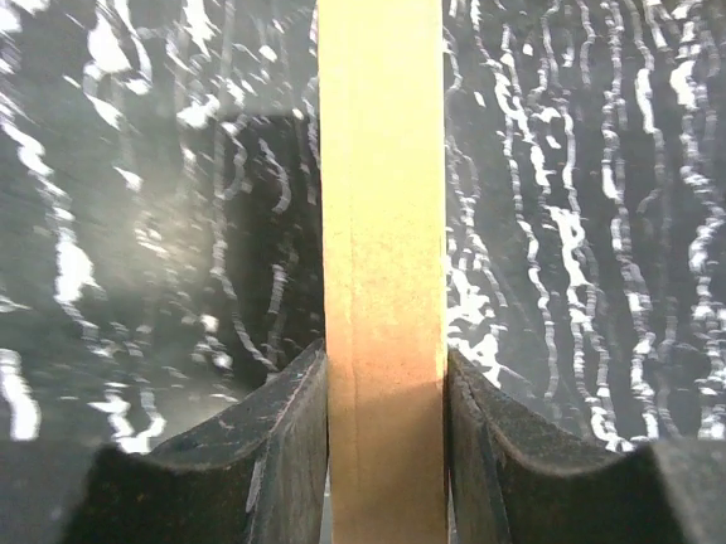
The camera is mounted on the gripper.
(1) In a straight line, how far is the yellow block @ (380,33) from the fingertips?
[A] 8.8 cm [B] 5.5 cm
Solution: A
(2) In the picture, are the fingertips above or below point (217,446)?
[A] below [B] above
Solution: B
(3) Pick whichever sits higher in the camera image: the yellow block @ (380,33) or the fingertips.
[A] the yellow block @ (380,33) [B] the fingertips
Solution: A
